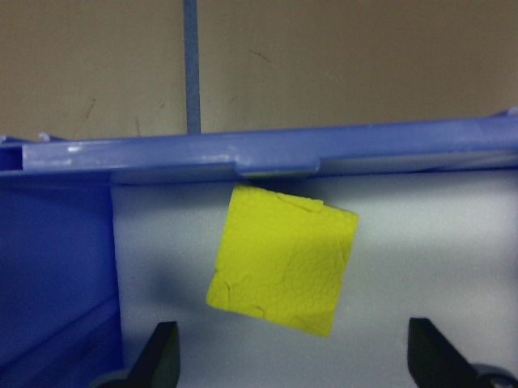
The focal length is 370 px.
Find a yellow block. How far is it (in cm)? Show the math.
Location: (283, 257)
Edge pixels: (266, 319), (298, 196)
Apparent span = sqrt((298 - 266)^2 + (319 - 196)^2) = 127 px
Physical span ≈ 5.9 cm
Distance = focal length * physical span / apparent span = 370 * 5.9 / 127 = 17.2 cm
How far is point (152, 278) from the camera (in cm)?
23.6
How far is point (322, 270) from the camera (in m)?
0.174
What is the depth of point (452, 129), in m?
0.128
